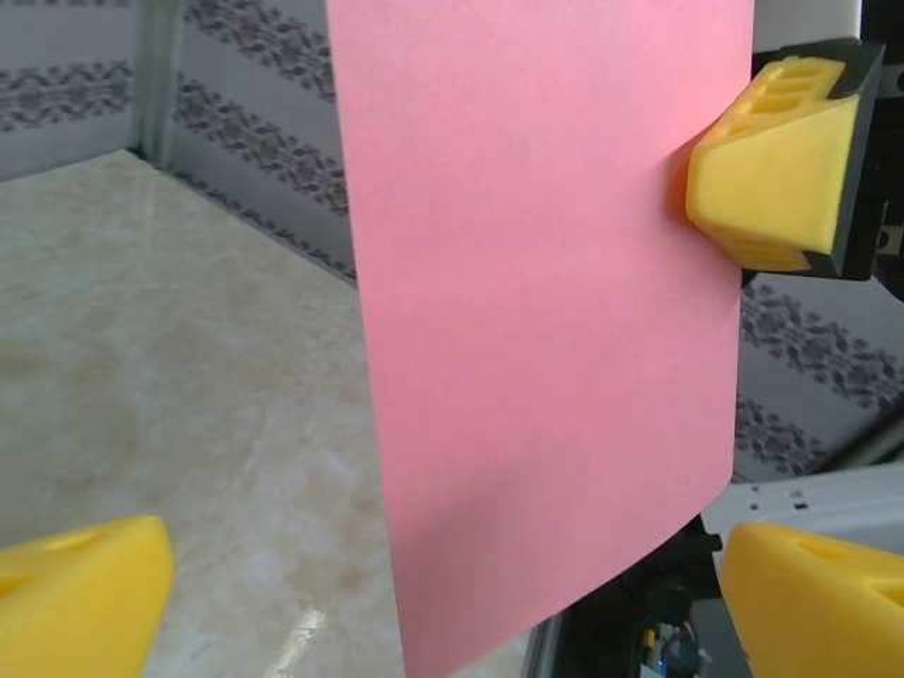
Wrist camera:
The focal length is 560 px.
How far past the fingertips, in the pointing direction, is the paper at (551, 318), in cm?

About 3.6 centimeters, forward only.

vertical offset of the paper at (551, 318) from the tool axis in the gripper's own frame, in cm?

The gripper should go 2.6 centimeters up.

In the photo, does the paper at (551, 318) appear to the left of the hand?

No

